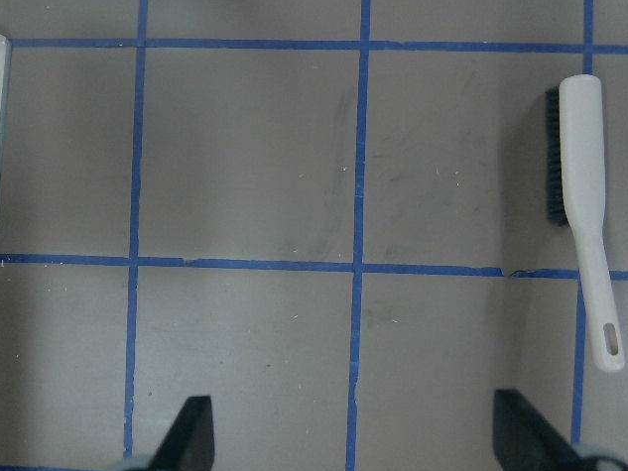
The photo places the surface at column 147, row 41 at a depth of 50.1 centimeters.
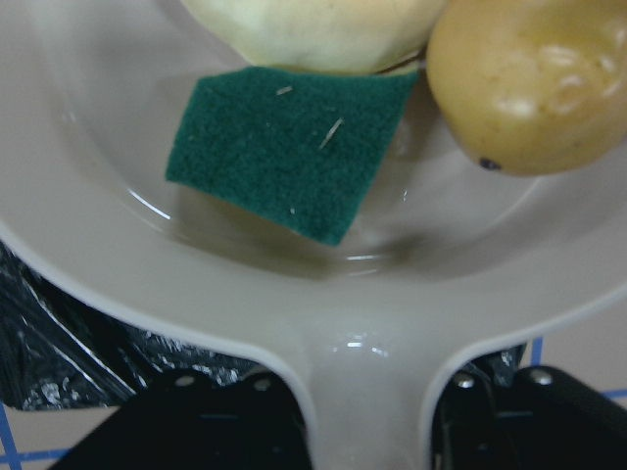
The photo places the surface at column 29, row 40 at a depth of 15.2 centimeters.
